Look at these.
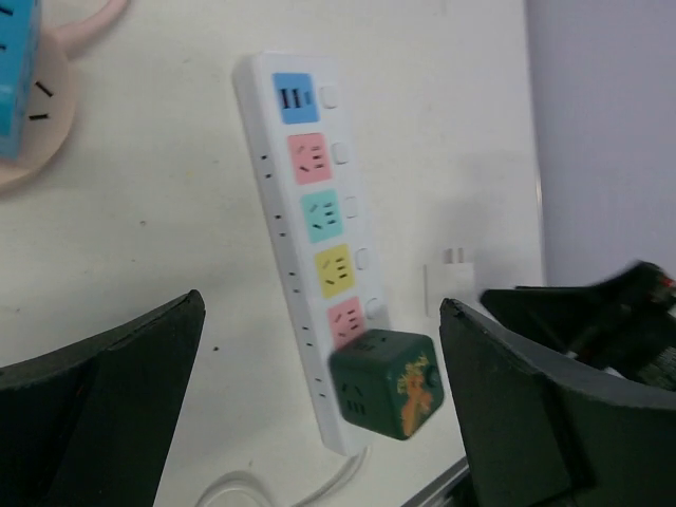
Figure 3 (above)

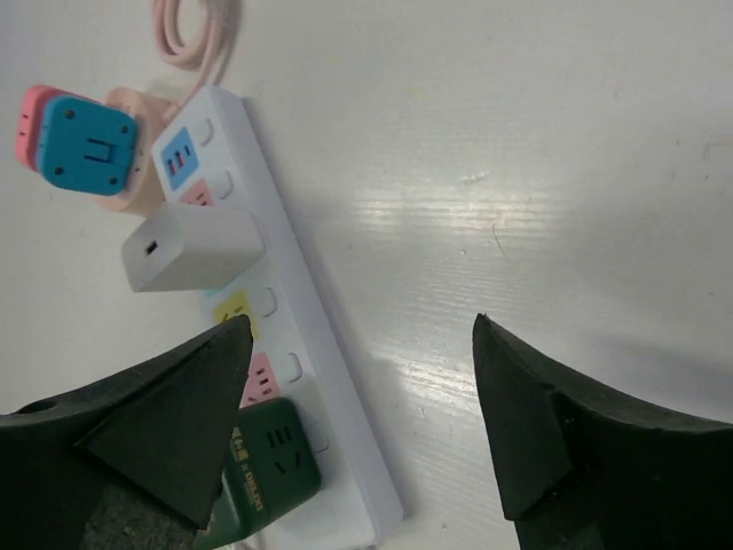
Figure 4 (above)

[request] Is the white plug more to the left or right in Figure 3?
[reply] right
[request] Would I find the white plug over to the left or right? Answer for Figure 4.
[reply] left
